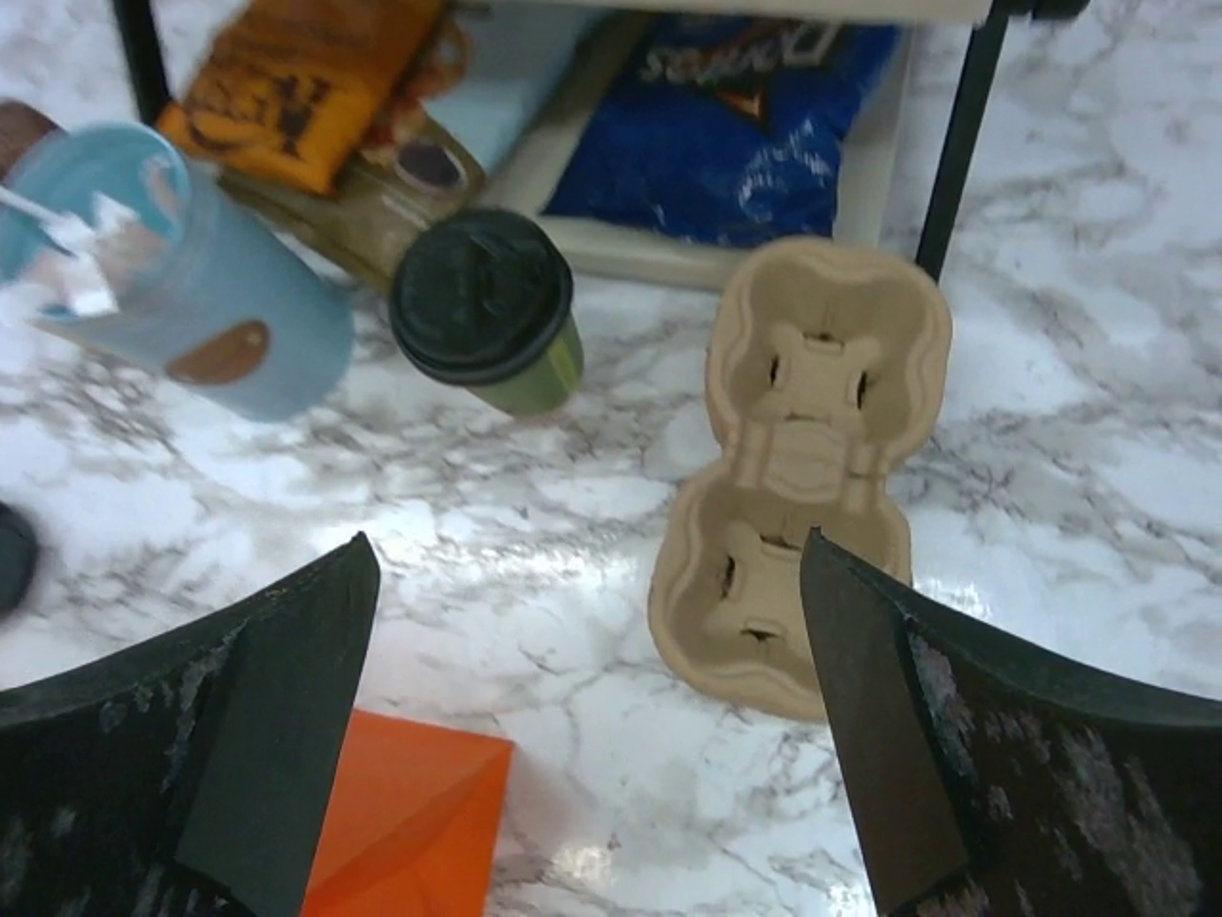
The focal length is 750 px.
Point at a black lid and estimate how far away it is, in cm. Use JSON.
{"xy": [482, 291], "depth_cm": 34.8}
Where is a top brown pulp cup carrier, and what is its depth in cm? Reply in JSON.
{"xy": [825, 373], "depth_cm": 38.1}
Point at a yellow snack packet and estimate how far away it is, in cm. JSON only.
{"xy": [291, 86], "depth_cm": 44.6}
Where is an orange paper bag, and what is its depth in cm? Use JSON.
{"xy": [413, 810], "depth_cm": 29.3}
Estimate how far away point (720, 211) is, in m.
0.379
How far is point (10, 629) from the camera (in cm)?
47.8
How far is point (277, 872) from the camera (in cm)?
10.6
